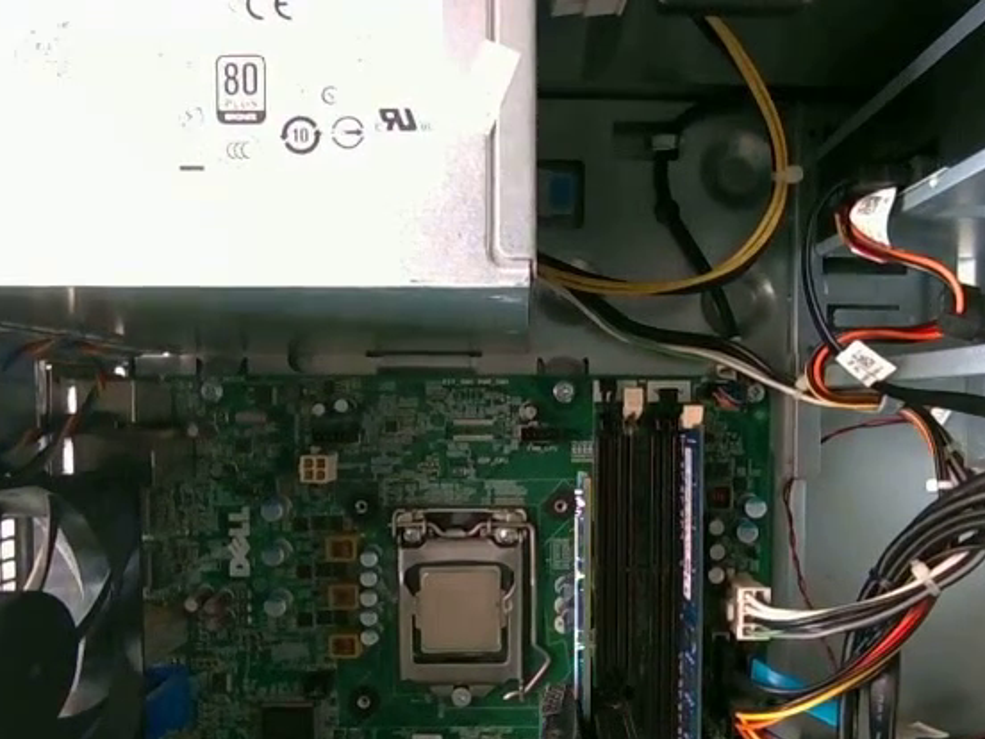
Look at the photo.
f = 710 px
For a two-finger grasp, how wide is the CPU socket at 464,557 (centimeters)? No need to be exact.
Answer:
Looks like 5 centimeters.
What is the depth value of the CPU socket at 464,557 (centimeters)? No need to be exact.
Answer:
Roughly 26 centimeters.
